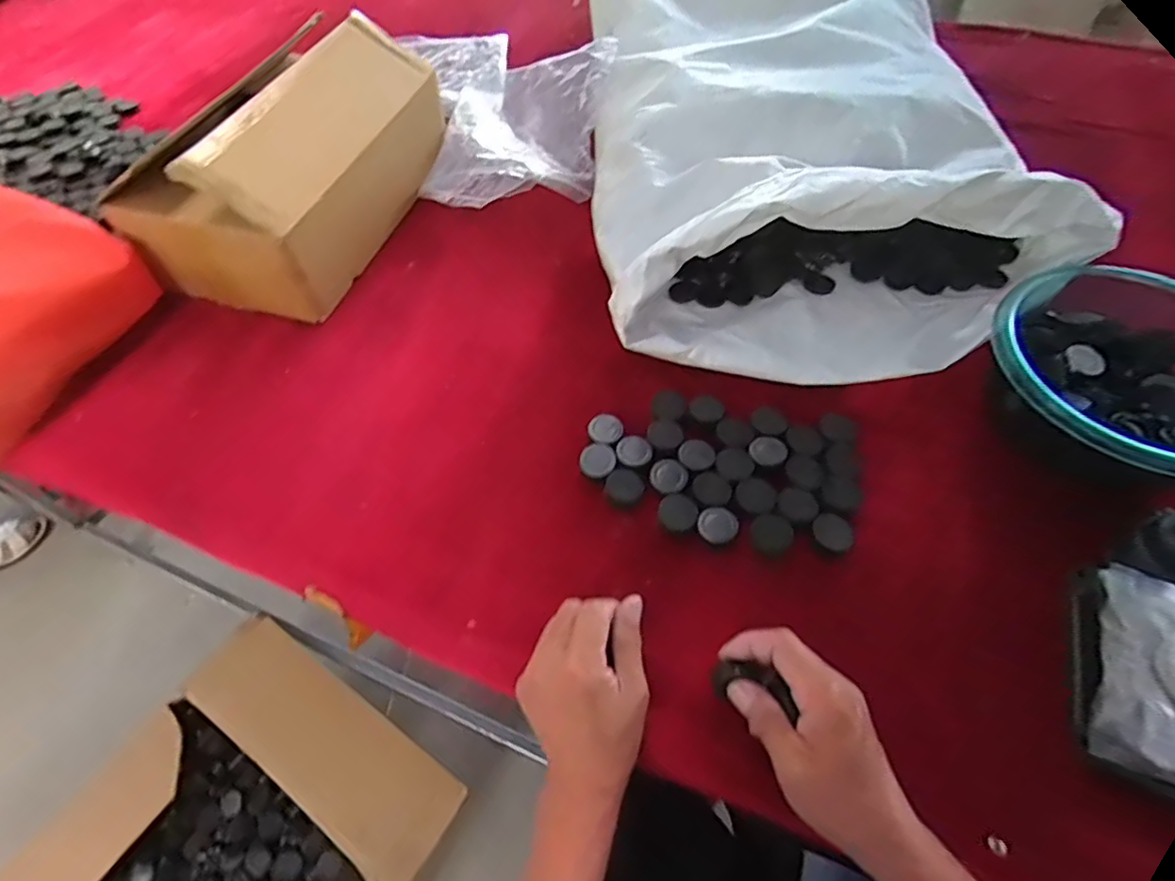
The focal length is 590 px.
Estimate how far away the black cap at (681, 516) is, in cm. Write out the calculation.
Edges: (657, 513), (699, 513)
Actual span ~ 3.5 cm
Span in pixels = 699 - 657 = 42 px
Distance = focal length * actual span / span in pixels = 590 * 3.5 / 42 = 49.2 cm
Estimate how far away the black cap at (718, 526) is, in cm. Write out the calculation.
Edges: (696, 526), (739, 526)
Actual span ~ 3.6 cm
Span in pixels = 739 - 696 = 43 px
Distance = focal length * actual span / span in pixels = 590 * 3.6 / 43 = 49.4 cm
